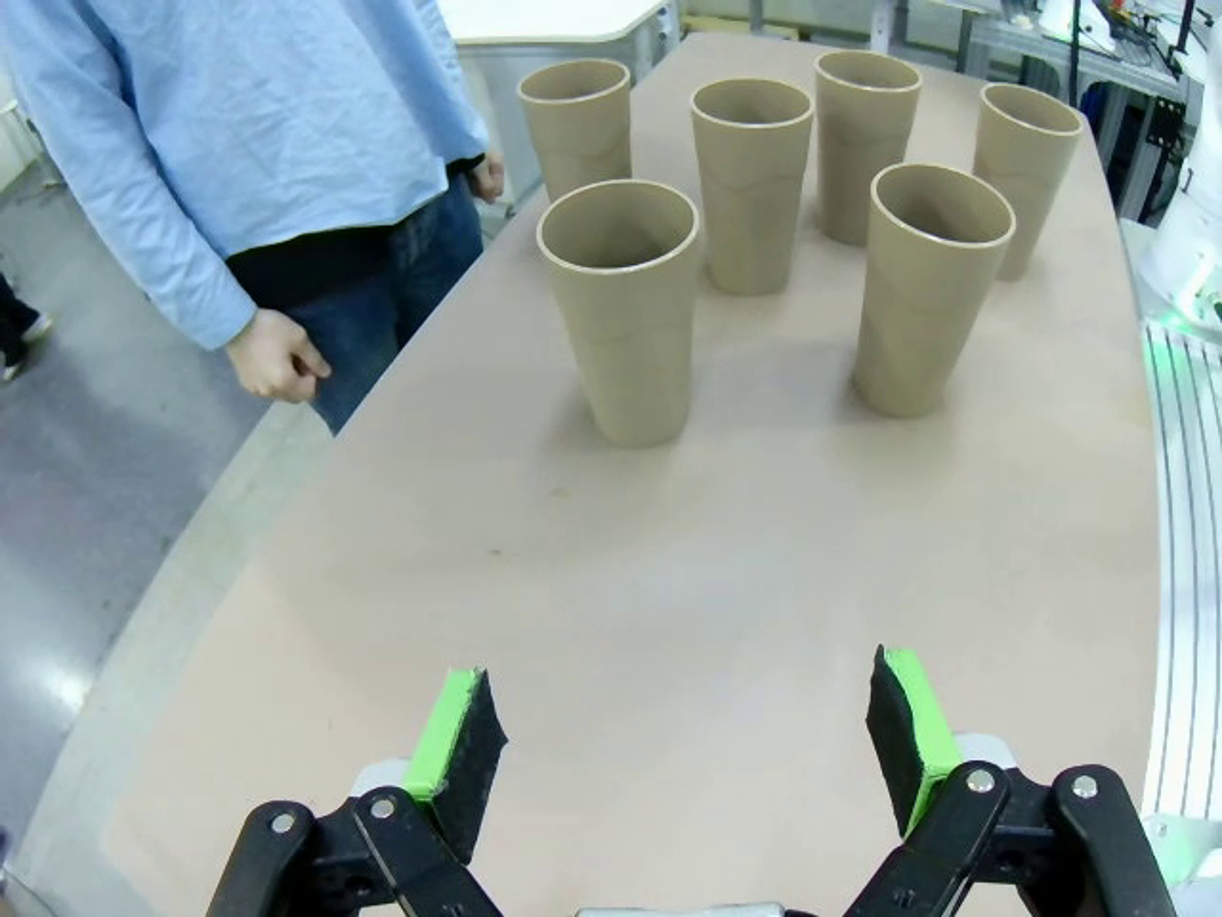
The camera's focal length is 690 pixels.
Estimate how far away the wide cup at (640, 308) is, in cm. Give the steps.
Actual span: about 7.4 cm
Edge pixels: (568, 331), (696, 292)
Apparent span = sqrt((696 - 568)^2 + (331 - 292)^2) = 134 px
Depth = focal length * actual span / apparent span = 690 * 7.4 / 134 = 38.1 cm
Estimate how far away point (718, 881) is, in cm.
30.5
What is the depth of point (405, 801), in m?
0.094
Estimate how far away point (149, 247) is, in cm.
49.2
